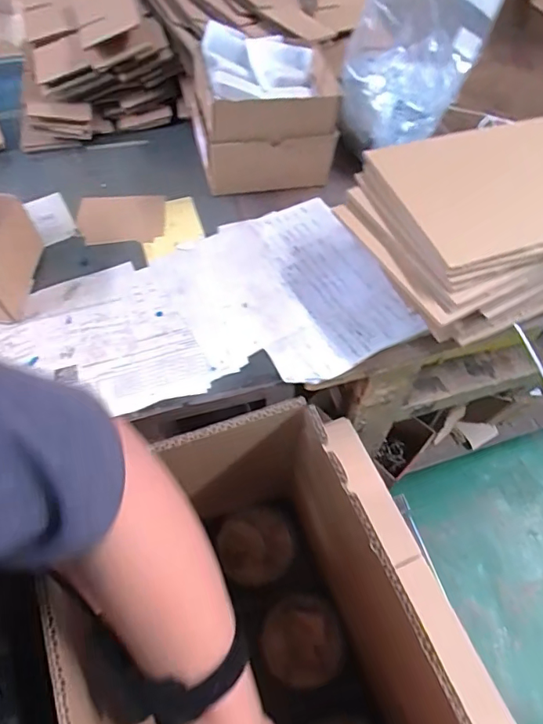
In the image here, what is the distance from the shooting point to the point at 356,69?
79.1 centimetres

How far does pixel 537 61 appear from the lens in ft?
3.395

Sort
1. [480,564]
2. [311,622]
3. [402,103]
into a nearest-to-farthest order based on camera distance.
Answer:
1. [311,622]
2. [402,103]
3. [480,564]

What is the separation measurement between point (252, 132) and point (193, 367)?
0.344 m

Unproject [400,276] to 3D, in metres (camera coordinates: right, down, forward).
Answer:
(0.154, -0.101, 0.582)

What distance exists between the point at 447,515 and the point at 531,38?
1.147 m

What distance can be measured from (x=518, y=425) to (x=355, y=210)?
2.835 feet

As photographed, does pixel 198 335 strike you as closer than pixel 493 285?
No

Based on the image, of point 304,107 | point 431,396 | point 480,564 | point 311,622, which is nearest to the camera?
point 311,622

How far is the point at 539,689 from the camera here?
3.489 ft

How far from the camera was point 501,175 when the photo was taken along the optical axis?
710 mm

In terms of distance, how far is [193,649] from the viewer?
0.899ft

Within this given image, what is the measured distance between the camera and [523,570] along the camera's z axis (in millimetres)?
1213

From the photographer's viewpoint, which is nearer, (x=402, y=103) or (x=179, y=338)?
(x=179, y=338)

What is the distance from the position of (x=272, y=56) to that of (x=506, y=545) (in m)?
1.220

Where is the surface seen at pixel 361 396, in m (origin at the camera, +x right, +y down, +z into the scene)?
(0.138, 0.053, 0.744)

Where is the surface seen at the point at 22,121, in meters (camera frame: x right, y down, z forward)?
(-0.411, -0.395, 0.816)

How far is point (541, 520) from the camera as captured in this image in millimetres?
1292

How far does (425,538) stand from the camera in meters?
1.232

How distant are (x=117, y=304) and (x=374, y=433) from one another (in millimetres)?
488

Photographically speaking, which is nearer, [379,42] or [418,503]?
[379,42]

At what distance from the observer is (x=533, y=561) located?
122.6cm

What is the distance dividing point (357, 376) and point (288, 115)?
37.5cm
